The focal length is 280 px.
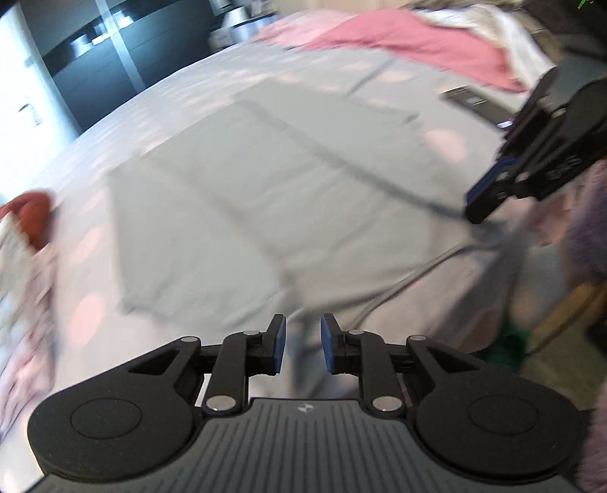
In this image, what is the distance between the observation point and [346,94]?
45.9 centimetres

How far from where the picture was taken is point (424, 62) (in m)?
0.53

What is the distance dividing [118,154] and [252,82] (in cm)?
40.9

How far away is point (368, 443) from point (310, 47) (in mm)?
1086

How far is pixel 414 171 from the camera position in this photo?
11.58 inches

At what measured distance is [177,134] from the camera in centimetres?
53.1

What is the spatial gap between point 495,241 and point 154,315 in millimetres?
341

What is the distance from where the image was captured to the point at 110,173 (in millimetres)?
514

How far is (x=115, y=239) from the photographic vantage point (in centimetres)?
34.3

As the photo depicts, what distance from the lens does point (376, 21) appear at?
66.3 centimetres

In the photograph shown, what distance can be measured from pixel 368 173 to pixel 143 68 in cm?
258.2

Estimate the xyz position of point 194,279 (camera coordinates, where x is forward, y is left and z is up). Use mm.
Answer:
(261, 109, -27)

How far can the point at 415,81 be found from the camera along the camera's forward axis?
0.46 metres

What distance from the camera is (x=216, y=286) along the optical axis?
0.25m

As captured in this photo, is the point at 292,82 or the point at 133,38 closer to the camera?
the point at 292,82

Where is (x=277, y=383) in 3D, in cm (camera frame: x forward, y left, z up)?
(18.6, 2.0, -9.4)

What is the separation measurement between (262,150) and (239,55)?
1.03 m

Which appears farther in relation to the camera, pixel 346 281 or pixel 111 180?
pixel 111 180

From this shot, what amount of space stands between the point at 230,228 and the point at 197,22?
262.1 centimetres

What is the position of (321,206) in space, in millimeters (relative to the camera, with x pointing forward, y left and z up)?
(288, -17, 47)

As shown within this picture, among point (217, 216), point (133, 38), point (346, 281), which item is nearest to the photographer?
point (346, 281)

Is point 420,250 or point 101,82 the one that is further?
point 101,82

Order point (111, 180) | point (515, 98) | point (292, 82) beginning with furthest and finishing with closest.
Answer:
point (292, 82) → point (111, 180) → point (515, 98)
